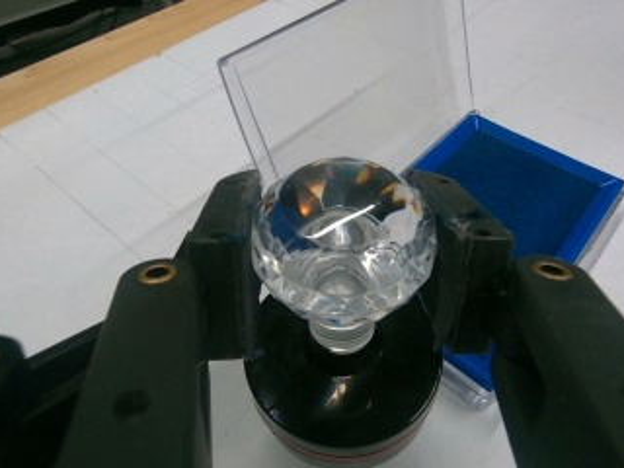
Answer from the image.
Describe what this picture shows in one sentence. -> Two dark gripper fingers are around a clear faceted knob on a round, glossy black base, with a clear-lidded blue case on the white surface behind it.
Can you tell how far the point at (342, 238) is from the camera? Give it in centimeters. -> 8.7 cm
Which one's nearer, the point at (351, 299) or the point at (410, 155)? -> the point at (351, 299)
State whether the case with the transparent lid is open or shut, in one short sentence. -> The case is open.
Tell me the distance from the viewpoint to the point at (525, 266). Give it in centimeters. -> 7.7 cm
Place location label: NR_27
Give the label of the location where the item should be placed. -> NR_27
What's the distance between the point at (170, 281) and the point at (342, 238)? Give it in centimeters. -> 3.4 cm
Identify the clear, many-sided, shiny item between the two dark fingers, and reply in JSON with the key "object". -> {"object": "clear faceted knob"}
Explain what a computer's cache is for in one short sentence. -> A cache keeps frequently used data close at hand so it can be accessed faster.
